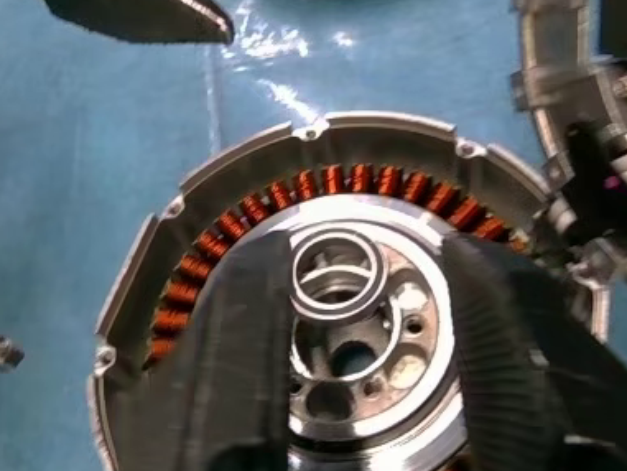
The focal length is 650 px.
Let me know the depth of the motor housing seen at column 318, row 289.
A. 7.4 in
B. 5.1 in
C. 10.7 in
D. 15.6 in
B

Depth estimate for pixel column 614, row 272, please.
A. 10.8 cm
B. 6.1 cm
A

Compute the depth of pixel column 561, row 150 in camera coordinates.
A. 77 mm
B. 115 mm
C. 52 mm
B

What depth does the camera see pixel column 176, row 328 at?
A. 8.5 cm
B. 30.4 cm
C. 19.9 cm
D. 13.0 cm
D

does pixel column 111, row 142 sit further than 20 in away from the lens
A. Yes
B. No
B

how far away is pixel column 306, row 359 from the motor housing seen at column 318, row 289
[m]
0.015 m

